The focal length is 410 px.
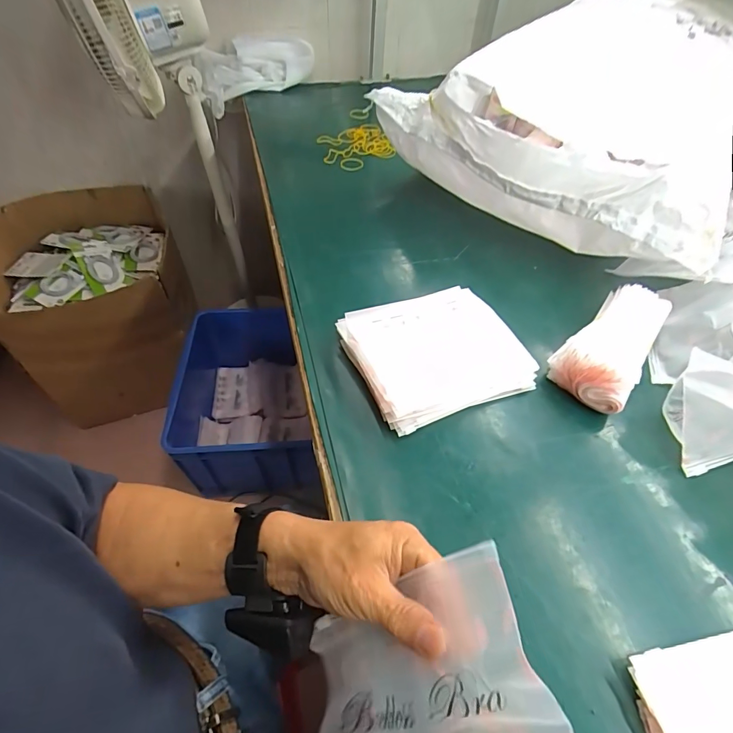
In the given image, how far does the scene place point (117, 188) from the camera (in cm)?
124.5

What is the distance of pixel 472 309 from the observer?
0.547 m

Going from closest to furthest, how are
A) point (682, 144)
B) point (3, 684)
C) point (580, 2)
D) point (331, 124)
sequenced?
point (3, 684) < point (580, 2) < point (331, 124) < point (682, 144)

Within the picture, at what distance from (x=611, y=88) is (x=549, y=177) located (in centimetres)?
68.9

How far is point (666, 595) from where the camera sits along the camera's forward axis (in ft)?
1.162

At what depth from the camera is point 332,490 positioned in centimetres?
40.3

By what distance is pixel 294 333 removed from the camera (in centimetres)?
53.6

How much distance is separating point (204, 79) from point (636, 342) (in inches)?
40.54

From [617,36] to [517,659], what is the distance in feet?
4.101

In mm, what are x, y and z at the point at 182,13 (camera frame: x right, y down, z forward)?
(-405, -775, 906)

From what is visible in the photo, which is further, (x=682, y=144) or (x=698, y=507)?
(x=682, y=144)

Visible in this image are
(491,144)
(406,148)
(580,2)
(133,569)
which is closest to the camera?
(133,569)

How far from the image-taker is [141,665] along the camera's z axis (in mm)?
290

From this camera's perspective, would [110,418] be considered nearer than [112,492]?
No

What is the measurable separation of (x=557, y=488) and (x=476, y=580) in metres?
0.206

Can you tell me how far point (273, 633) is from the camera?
0.301 metres

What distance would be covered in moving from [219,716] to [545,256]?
702 mm

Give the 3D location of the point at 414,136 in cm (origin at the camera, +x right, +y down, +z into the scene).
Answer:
(7.9, -38.2, 68.9)

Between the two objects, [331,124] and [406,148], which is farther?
[331,124]

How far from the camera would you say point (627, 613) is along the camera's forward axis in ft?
1.129

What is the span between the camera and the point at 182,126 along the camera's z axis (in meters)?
1.019

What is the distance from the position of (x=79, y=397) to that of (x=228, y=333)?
444 mm

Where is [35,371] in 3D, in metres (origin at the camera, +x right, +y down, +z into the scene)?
(-0.849, 0.013, 1.039)
